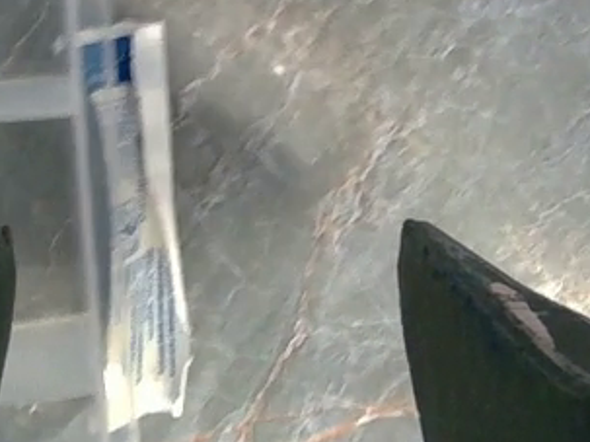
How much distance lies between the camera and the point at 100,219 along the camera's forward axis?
0.163 meters

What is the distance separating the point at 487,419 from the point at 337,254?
82 millimetres

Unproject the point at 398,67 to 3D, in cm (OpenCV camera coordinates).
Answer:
(2.1, -3.2, 17.3)

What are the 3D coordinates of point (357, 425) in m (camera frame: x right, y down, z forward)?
(0.013, 0.046, 0.200)

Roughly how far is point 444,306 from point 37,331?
0.086m

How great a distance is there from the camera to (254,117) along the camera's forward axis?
0.547ft

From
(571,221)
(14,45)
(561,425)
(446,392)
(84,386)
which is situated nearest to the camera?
(561,425)

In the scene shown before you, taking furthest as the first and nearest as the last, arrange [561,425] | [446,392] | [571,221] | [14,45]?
[571,221], [14,45], [446,392], [561,425]

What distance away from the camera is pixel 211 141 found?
6.52 inches

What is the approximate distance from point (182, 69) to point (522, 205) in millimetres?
85

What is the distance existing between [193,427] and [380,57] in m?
0.089

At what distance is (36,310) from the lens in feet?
0.543

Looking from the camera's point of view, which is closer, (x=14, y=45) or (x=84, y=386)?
(x=14, y=45)

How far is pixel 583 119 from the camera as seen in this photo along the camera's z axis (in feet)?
0.632

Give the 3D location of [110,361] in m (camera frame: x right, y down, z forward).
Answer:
(-0.039, 0.029, 0.174)

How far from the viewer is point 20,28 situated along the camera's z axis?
14.6 cm

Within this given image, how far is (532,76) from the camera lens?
0.185m

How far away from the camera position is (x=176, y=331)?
0.177m

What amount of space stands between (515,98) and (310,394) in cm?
7.9

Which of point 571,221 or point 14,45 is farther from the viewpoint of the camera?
point 571,221

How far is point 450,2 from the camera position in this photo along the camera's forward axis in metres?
0.172

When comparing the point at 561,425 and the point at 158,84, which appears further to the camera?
the point at 158,84
